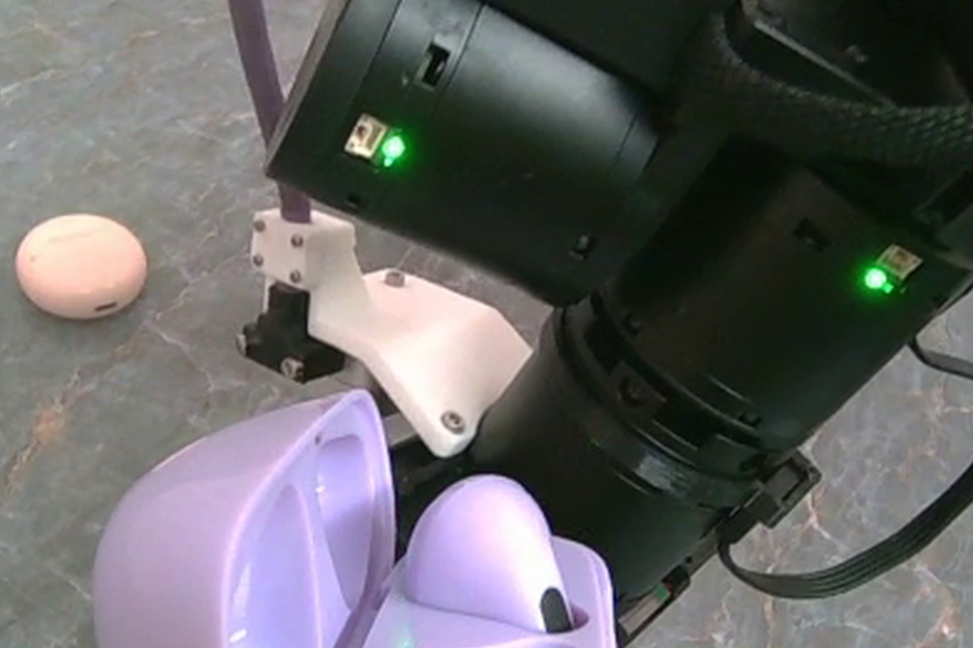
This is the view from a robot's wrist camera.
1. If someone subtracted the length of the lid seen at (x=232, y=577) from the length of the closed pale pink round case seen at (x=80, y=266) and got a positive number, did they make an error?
No.
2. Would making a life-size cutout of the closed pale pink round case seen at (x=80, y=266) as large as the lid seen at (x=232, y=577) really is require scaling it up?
No.
